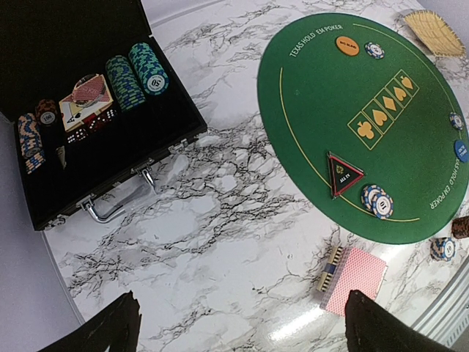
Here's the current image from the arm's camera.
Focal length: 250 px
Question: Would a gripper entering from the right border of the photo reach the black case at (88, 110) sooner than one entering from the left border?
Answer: no

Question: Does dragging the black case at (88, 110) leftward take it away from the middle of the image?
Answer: yes

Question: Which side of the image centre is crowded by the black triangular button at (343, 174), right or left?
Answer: right

